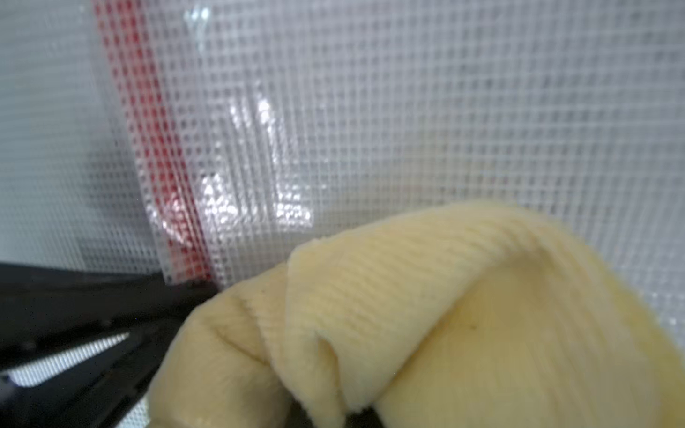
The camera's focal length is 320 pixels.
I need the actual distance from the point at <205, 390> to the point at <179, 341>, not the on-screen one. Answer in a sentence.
A straight line from the point at <205, 390> to the point at <179, 341> would be 15mm long.
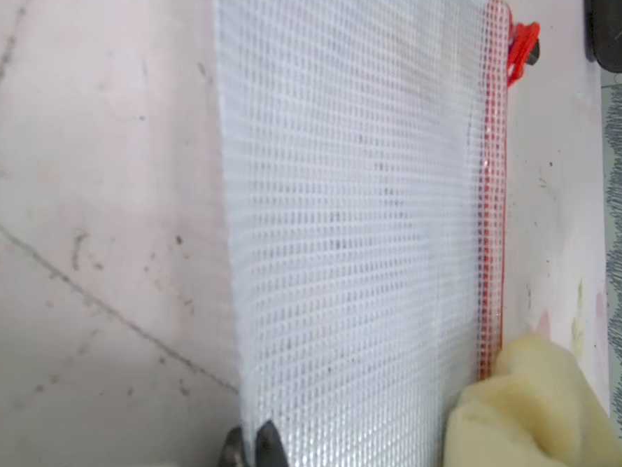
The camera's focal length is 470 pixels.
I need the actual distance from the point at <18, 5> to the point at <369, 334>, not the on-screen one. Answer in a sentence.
A straight line from the point at <18, 5> to the point at <369, 334> would be 104mm long.
